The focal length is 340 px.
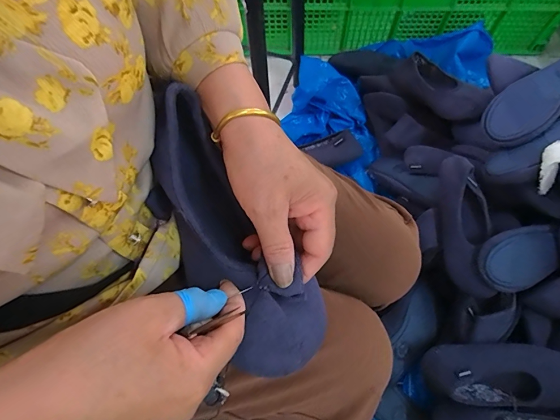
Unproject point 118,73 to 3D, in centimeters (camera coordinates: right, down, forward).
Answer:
(-9.0, -7.6, 20.0)

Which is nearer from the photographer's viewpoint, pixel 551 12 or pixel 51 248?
pixel 51 248

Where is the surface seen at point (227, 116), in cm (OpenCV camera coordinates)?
(-3.7, -6.8, 25.2)

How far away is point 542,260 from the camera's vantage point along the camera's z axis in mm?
571

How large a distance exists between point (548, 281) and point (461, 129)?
1.121 feet

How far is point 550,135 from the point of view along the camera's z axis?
0.564 m

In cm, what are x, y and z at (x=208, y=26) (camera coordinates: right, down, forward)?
(-5.2, -13.5, 25.8)

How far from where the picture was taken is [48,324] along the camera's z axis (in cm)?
25.5

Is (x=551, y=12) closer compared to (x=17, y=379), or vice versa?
(x=17, y=379)

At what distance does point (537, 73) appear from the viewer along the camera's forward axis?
23.80 inches

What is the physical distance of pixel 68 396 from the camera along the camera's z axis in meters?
0.169

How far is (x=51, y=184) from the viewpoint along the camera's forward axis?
0.186 metres

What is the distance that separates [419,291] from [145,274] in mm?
553

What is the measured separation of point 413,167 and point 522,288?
1.021 feet

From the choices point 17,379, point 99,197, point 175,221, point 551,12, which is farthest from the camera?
point 551,12

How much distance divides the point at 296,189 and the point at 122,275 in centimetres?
16.6

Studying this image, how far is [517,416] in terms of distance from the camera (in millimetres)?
544

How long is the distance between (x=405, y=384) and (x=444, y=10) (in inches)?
37.73

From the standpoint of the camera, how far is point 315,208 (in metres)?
0.240

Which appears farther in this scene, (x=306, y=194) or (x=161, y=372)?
(x=306, y=194)

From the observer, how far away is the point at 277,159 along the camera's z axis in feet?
0.769

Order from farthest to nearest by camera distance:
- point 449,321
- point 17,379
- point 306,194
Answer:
point 449,321
point 306,194
point 17,379

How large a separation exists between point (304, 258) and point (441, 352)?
0.453 m
